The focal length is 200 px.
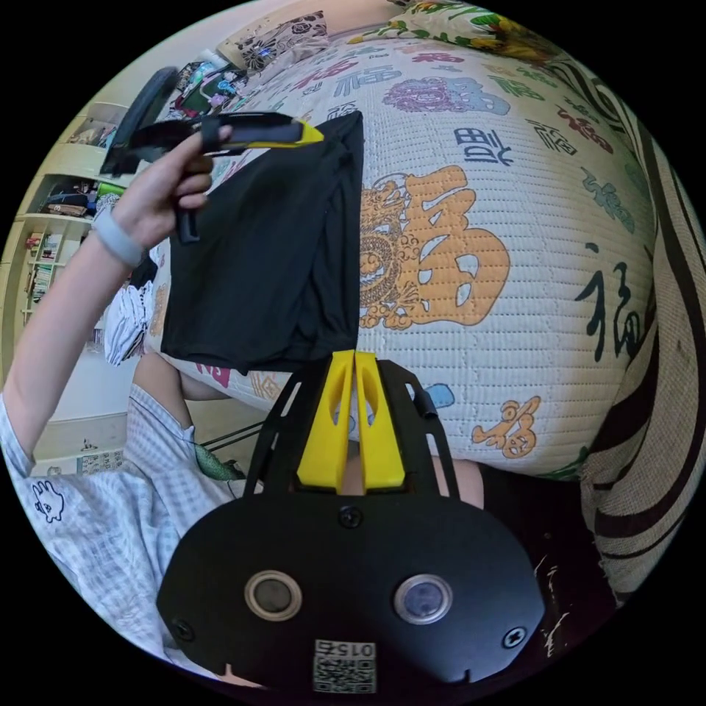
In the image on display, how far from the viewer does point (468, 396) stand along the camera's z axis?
14.1 centimetres

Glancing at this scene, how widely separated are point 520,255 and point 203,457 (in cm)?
58.1

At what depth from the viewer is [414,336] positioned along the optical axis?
159 mm

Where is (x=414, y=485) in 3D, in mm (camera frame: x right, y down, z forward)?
(19, 40, 56)

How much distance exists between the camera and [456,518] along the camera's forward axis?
4.2cm

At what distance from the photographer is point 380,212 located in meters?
0.17

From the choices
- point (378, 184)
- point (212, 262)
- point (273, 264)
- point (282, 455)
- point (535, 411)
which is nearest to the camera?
point (282, 455)

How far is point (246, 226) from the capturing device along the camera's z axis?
0.22 m

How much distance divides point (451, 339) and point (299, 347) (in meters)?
0.14

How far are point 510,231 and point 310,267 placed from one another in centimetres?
18.9

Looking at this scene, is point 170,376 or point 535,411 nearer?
point 535,411

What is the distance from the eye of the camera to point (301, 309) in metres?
0.20

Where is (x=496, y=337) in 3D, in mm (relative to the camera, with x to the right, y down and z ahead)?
(108, -15, 134)

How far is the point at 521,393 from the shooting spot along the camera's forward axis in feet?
0.41

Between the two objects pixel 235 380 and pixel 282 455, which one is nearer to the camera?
pixel 282 455

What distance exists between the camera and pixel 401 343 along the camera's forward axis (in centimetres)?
16.3

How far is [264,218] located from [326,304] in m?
0.15

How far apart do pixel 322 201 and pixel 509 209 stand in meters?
0.19

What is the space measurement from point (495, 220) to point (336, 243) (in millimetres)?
151

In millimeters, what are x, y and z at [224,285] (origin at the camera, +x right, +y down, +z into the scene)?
(-177, -99, 240)

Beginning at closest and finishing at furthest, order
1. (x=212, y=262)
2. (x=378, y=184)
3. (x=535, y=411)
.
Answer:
(x=535, y=411) < (x=378, y=184) < (x=212, y=262)

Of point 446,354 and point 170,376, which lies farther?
point 170,376

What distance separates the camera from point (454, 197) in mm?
141
